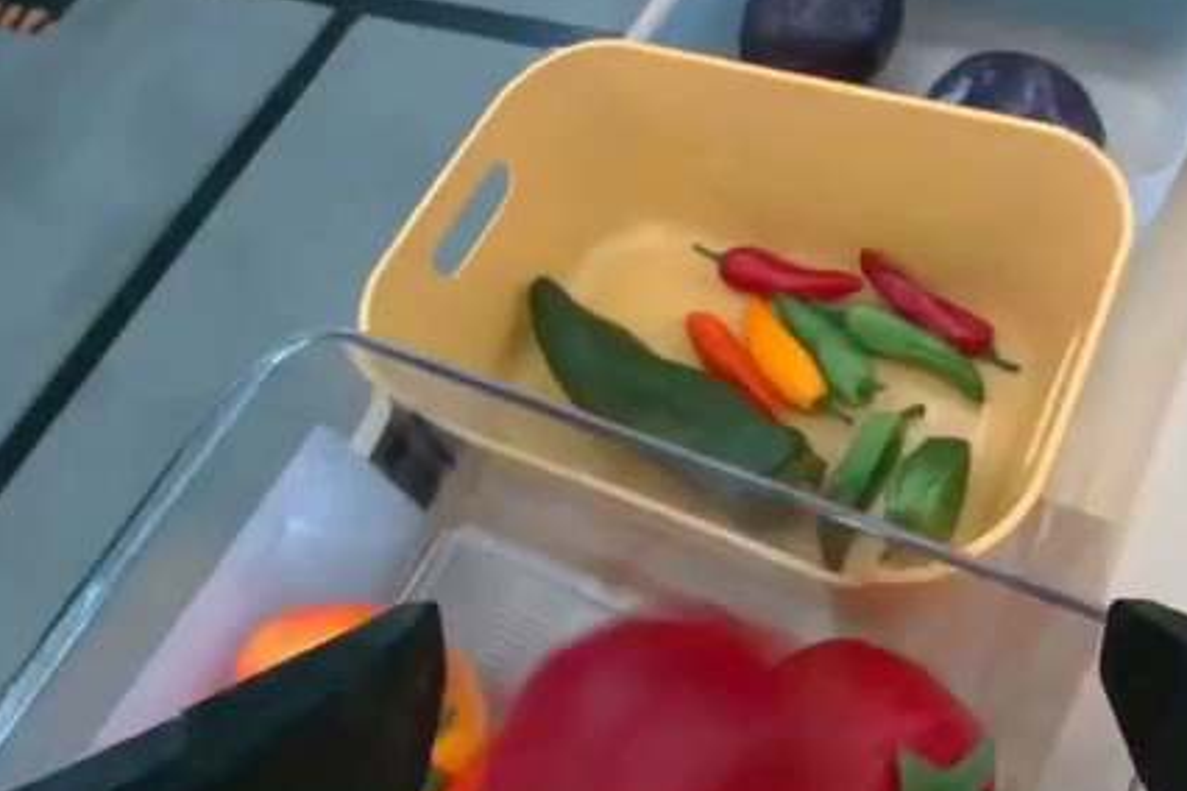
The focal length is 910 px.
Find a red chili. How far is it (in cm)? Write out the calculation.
Location: (759, 274)
Edges: (717, 263), (859, 292)
Span in pixels = sqrt((859 - 717)**2 + (292 - 263)**2) = 145 px
Physical span ~ 5.5 cm
Depth = focal length * physical span / span in pixels = 910 * 5.5 / 145 = 34.5 cm
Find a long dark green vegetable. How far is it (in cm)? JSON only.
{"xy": [631, 385], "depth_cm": 30.4}
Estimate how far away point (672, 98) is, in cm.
30.9
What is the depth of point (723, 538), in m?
0.252
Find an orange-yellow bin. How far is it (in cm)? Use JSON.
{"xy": [667, 149], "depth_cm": 32.8}
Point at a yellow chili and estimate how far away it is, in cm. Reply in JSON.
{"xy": [784, 360], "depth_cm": 32.0}
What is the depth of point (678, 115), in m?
0.314
